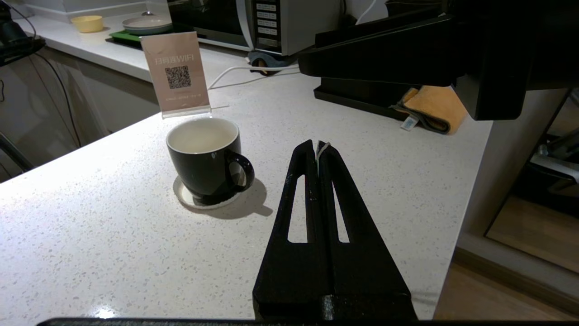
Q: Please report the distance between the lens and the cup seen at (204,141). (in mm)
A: 410 millimetres
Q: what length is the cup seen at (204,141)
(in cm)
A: 11.9 centimetres
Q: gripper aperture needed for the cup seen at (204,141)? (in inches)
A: 3.3 inches
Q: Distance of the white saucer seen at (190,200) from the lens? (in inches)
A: 16.3 inches
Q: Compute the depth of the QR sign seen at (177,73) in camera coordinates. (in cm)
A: 57.2 centimetres
